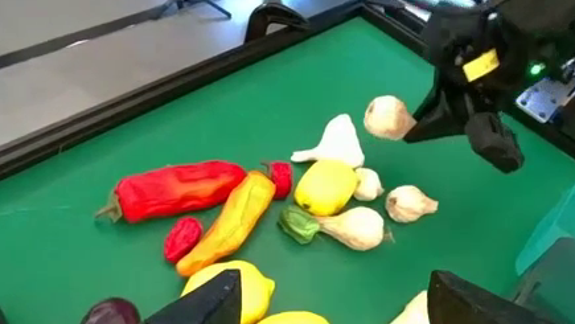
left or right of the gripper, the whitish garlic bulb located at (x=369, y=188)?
right
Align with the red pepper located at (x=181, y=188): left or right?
left
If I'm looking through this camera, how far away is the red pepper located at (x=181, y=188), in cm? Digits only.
35.7
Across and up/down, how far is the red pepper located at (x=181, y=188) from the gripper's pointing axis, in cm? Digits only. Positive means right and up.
(-9.6, -4.4)
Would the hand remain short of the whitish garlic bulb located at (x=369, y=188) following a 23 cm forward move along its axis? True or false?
true
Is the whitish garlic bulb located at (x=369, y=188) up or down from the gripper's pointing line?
down
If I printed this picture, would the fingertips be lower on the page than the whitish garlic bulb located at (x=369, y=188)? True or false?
true
